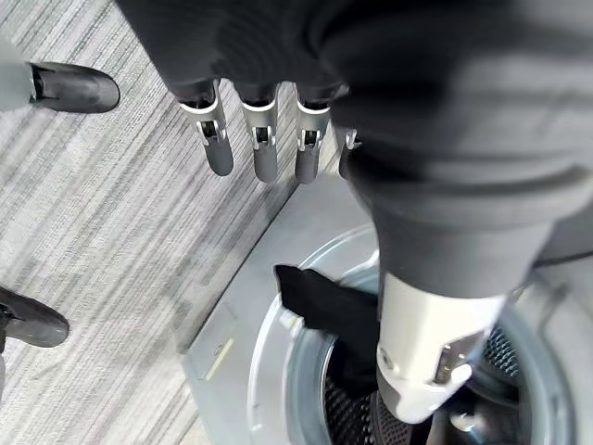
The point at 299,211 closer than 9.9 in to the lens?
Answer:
nope
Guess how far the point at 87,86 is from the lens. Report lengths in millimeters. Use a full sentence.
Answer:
The point at 87,86 is at a depth of 420 mm.
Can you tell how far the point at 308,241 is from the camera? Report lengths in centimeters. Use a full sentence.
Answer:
From the lens, the point at 308,241 is about 55.1 cm away.
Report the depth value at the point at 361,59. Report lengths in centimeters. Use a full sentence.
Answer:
Relative to the camera, the point at 361,59 sits at a depth of 4.8 cm.
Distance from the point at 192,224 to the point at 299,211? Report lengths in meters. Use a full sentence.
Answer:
The segment joining the point at 299,211 and the point at 192,224 has a length of 0.219 m.
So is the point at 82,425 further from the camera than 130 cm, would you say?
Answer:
nope
